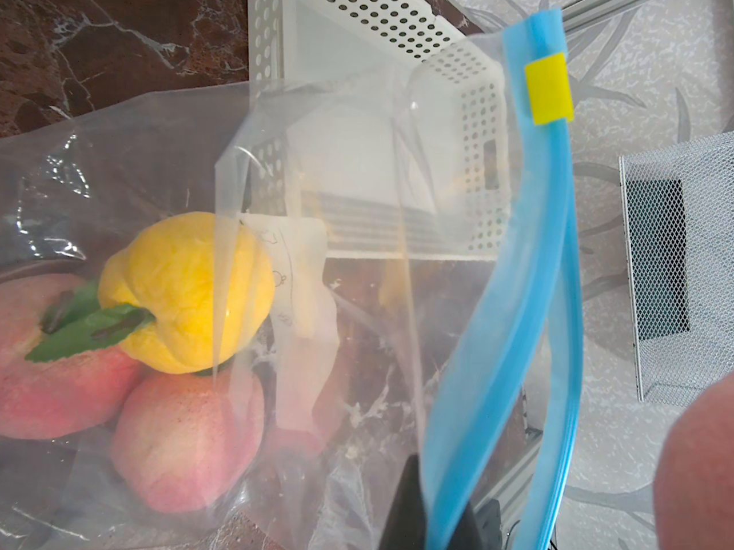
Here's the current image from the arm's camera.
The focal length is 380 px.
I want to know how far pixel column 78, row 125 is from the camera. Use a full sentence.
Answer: From where the picture was taken, pixel column 78, row 125 is about 10.8 inches away.
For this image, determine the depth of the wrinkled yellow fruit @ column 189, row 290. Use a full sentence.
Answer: Relative to the camera, the wrinkled yellow fruit @ column 189, row 290 sits at a depth of 8.6 inches.
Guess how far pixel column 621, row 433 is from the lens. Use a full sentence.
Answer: Pixel column 621, row 433 lies at roughly 24.8 inches from the camera.
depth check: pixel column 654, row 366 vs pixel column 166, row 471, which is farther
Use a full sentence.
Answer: In terms of distance to the camera, between pixel column 654, row 366 and pixel column 166, row 471 the larger belongs to pixel column 654, row 366.
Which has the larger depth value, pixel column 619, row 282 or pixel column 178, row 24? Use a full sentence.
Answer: Comparing how far pixel column 619, row 282 and pixel column 178, row 24 are from the camera, the farther is pixel column 619, row 282.
